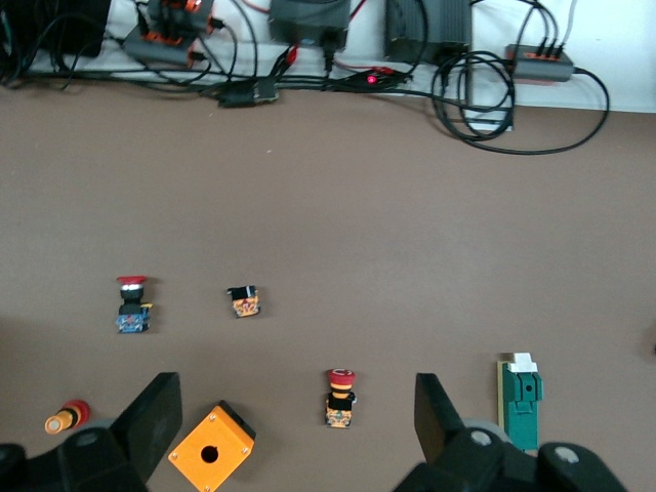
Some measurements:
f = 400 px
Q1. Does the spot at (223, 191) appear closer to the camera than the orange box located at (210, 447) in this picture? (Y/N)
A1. N

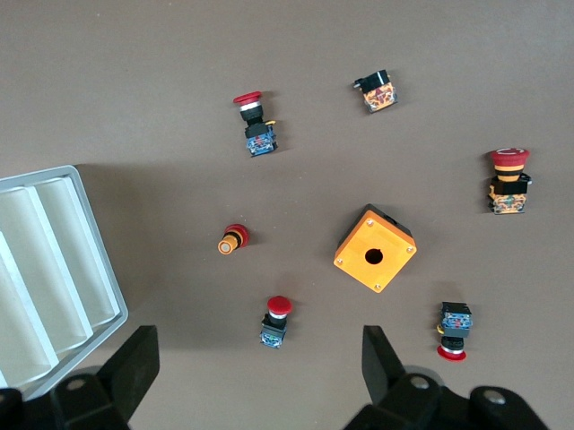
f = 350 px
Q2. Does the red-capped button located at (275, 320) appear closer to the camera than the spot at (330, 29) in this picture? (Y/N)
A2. N

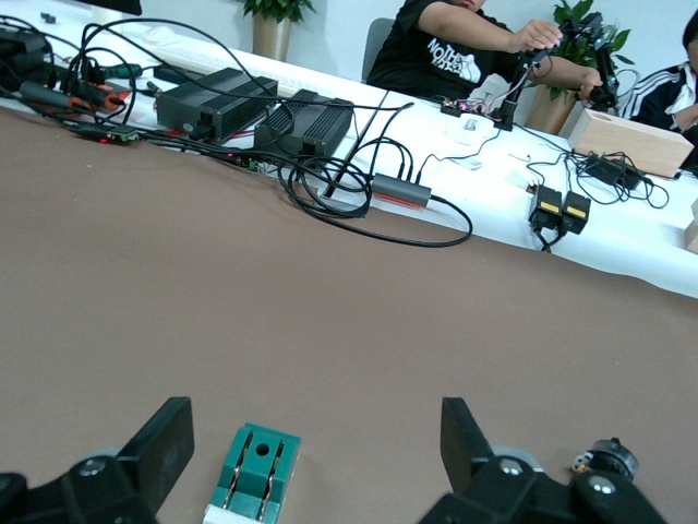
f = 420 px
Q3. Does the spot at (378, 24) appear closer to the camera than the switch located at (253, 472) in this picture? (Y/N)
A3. N

